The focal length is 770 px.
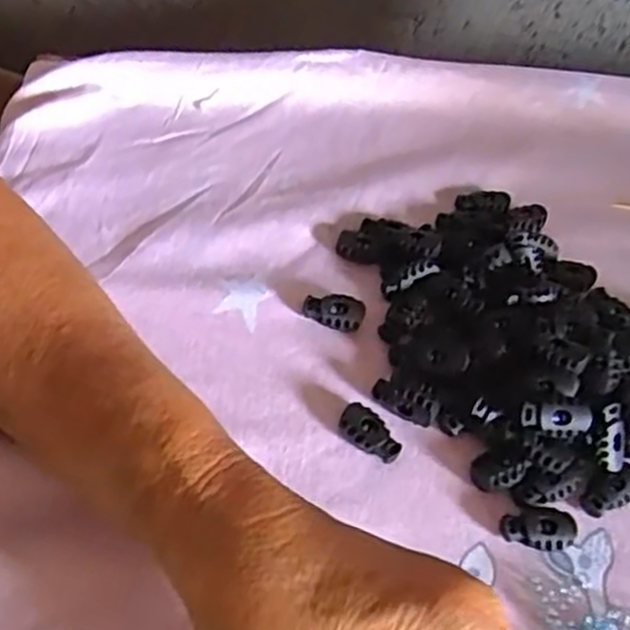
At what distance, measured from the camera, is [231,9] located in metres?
0.76

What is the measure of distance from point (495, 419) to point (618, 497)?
0.195 ft

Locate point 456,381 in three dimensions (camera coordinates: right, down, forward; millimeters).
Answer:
(61, 28, 345)

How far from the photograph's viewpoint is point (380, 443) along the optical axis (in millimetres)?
333

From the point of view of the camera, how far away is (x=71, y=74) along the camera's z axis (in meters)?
0.42

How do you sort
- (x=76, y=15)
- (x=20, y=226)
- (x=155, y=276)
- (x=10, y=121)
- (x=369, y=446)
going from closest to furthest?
(x=20, y=226) → (x=369, y=446) → (x=155, y=276) → (x=10, y=121) → (x=76, y=15)

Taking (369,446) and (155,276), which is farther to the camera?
(155,276)

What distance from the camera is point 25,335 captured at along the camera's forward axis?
26.9 centimetres

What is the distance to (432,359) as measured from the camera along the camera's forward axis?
347 mm

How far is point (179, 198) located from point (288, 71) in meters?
0.11

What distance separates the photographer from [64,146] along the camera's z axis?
40.9 centimetres

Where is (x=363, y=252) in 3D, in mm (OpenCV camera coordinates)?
(23, -32, 392)

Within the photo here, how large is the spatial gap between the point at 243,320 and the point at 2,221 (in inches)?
4.73

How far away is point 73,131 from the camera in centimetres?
41.5

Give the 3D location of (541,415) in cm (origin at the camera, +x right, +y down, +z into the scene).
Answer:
(9.2, 4.1, 33.0)

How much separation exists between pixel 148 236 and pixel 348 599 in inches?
8.87

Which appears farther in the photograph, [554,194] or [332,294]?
[554,194]

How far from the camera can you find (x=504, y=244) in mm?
388

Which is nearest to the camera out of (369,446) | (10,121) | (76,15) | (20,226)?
(20,226)

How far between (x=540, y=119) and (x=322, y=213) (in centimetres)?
16.0

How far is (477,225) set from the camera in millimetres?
411

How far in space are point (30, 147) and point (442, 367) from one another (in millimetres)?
248
